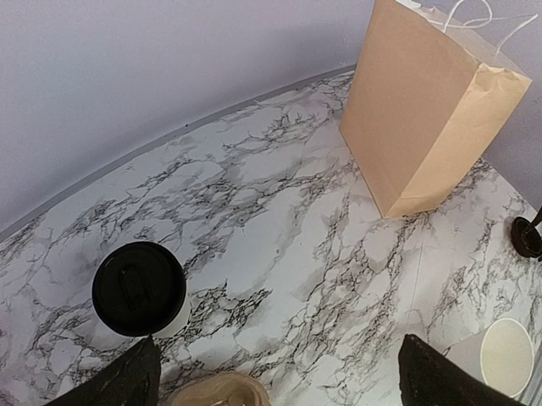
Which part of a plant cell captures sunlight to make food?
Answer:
Chloroplasts capture sunlight to make food through photosynthesis.
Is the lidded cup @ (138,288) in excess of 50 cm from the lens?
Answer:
Nope.
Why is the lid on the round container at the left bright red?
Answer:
The lid on that round container is actually black, not red.
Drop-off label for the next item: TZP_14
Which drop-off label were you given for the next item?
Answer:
TZP_14
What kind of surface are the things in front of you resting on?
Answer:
They are resting on a white surface with grey marble-like veining.
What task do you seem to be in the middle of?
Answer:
It isn't certain, but I seem to be handling or sorting items on a tabletop, perhaps packing them into a bag.
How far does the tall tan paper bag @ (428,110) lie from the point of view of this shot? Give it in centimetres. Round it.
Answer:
28 cm.
